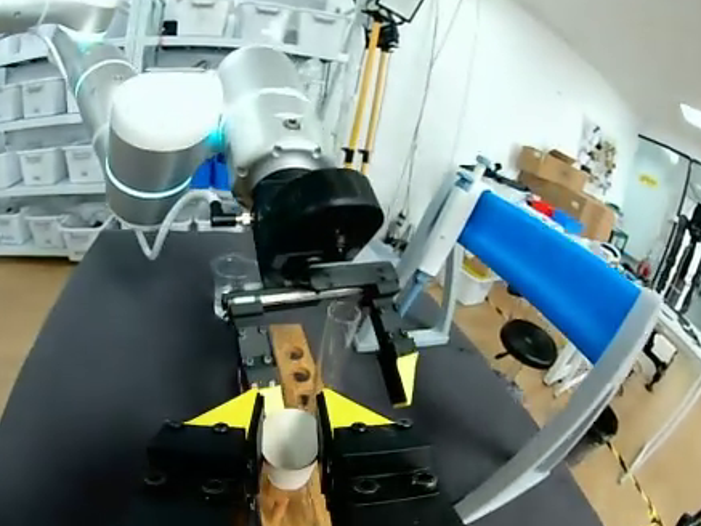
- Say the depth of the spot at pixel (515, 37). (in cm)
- Approx. 242.7 cm
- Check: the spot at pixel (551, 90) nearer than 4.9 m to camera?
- Yep
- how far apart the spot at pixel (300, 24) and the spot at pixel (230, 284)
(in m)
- Approx. 1.678 m
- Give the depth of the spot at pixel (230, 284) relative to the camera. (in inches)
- Approx. 17.4 in
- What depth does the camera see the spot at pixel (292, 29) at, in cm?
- Approx. 155.7 cm
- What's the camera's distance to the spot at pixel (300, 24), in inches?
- Approx. 58.4 in
